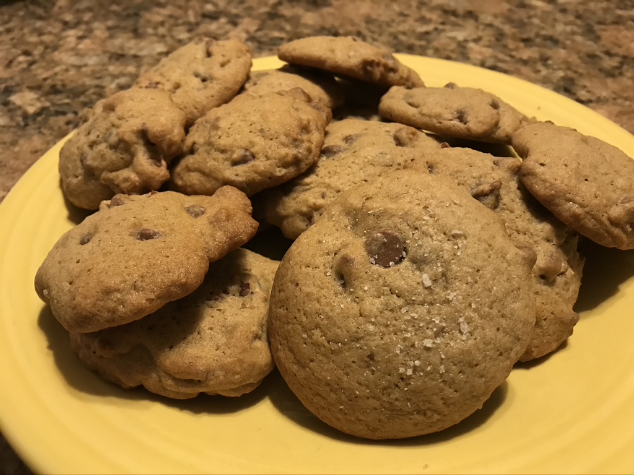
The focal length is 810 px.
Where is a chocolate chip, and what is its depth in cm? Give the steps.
Position in the image: (386, 248)
Edges: (365, 243), (406, 254)
Apparent size = √((406 − 365)² + (254 − 243)²) = 42 px
Physical size ≈ 1.1 cm
Depth = focal length × physical size ÷ apparent size = 810 × 1.1 ÷ 42 = 21.2 cm
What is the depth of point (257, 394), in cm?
21.8
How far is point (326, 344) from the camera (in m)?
0.202
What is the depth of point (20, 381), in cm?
20.9
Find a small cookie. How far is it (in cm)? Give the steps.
Position in the image: (400, 307)
Edges: (309, 407), (490, 210)
Apparent size = √((490 − 309)² + (407 − 210)²) = 268 px
Physical size ≈ 6.6 cm
Depth = focal length × physical size ÷ apparent size = 810 × 6.6 ÷ 268 = 19.9 cm
